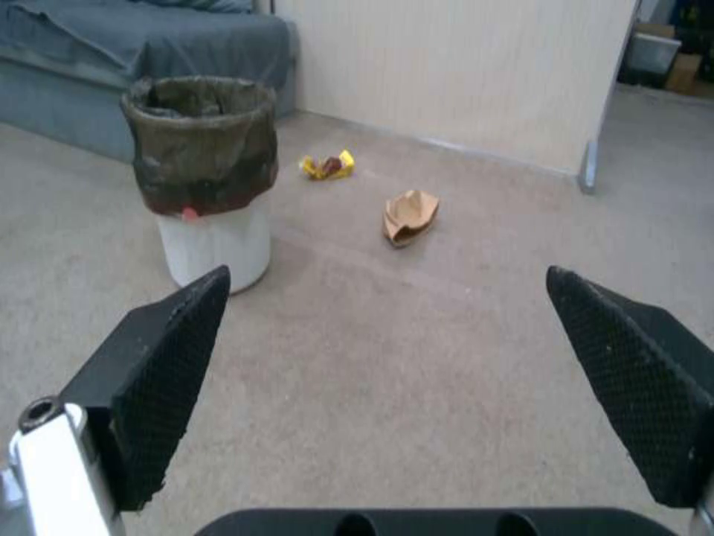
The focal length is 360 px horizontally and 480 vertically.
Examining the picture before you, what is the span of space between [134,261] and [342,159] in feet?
2.15

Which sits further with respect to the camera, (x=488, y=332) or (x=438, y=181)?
(x=438, y=181)

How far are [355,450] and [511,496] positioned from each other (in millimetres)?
192

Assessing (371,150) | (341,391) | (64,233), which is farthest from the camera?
(371,150)

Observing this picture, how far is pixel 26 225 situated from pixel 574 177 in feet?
5.43

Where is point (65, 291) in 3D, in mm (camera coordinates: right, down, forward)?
(-543, 28, 668)

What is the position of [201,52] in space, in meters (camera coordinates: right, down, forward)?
(-0.460, -0.477, 1.052)

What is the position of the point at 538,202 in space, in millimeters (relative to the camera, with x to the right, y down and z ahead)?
(564, -162, 1141)

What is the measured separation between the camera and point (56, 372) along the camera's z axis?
538 mm

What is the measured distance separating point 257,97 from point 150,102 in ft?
0.61

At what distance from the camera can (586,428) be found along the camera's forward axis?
19.94 inches

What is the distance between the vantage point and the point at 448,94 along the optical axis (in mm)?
1447

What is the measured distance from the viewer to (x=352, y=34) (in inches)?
59.09

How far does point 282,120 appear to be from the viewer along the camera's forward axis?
61.30 inches

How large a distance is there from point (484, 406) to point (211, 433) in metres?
0.38

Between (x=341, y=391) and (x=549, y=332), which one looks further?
(x=549, y=332)

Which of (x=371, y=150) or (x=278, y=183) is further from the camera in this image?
(x=371, y=150)

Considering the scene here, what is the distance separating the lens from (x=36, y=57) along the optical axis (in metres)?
1.04

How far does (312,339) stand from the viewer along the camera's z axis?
60.3cm

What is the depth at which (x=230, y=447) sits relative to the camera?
1.492 ft

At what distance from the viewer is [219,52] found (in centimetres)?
112.2

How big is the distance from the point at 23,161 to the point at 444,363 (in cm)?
121.6

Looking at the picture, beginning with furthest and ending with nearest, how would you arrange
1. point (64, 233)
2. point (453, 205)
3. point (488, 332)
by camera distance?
point (453, 205)
point (64, 233)
point (488, 332)
